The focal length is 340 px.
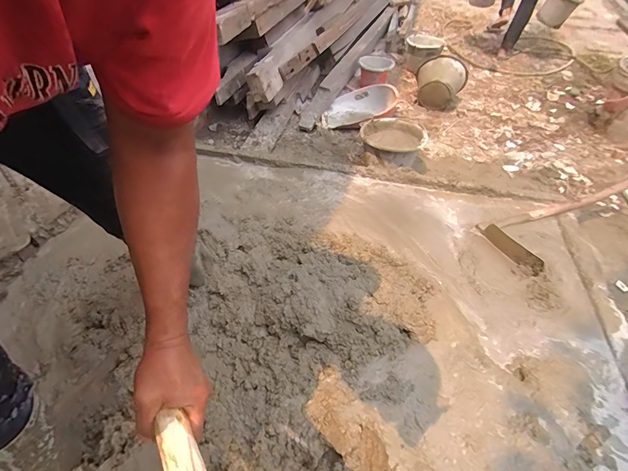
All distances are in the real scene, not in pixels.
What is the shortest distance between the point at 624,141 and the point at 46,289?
2928mm

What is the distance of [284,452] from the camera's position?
2.322ft

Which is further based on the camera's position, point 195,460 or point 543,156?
point 543,156

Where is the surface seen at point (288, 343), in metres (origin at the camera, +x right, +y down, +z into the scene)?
(-0.061, 0.262, 0.823)

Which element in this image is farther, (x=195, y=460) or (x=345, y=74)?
(x=345, y=74)

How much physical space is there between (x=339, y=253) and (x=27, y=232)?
963 mm

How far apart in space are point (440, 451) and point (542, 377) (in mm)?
348

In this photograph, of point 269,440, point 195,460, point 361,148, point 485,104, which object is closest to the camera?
point 195,460

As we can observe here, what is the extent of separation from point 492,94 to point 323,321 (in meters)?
2.165

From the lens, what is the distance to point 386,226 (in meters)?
1.226

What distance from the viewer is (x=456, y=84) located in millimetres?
2047

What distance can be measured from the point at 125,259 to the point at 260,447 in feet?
2.232

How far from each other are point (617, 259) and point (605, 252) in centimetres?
4.6

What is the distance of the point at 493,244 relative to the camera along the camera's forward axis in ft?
3.892

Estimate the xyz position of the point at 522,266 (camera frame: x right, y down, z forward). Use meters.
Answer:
(0.678, 0.101, 1.125)

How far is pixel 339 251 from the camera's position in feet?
3.244

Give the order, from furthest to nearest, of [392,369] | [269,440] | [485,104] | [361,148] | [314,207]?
[485,104], [361,148], [314,207], [392,369], [269,440]

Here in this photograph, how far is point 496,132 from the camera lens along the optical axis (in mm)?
1941

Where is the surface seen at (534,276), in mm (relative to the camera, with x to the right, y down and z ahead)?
(704, 130, 1100)

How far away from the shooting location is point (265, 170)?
1430mm

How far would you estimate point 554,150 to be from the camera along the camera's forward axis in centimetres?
190.1

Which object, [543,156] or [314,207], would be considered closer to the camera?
[314,207]

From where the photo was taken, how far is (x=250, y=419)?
28.92 inches
